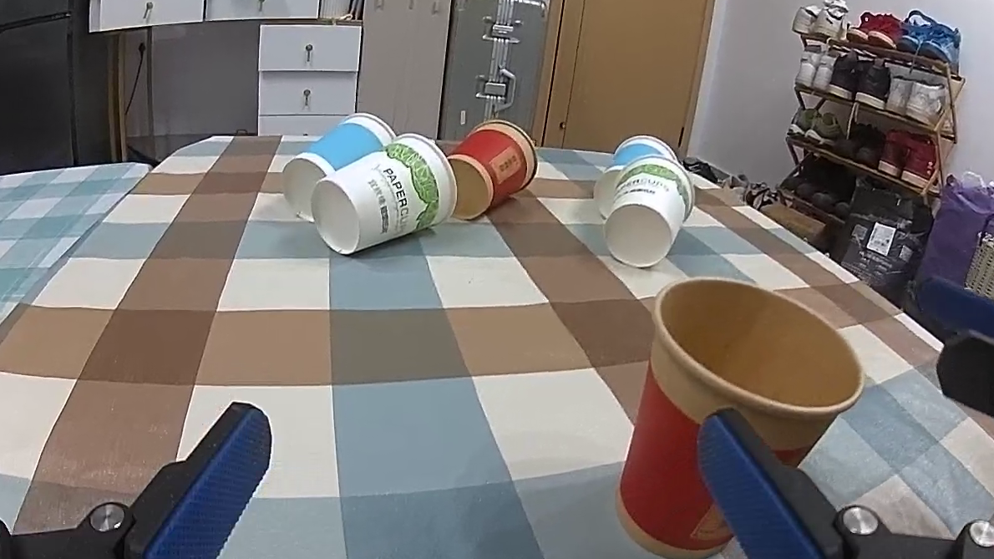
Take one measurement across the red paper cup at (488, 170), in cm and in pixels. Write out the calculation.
Real size ≈ 6.5 cm
Edges: (467, 136), (506, 198)
Size in the image = √((506 - 467)² + (198 - 136)²) = 73 px
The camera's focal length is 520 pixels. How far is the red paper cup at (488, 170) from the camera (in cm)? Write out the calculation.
Distance = focal length × real size / size in the image = 520 × 6.5 / 73 = 46.3 cm
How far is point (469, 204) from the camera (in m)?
0.435
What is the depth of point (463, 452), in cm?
20.8
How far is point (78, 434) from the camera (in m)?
0.164
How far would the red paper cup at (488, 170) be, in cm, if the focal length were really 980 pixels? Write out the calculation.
Distance = focal length × real size / size in the image = 980 × 6.5 / 73 = 87.3 cm
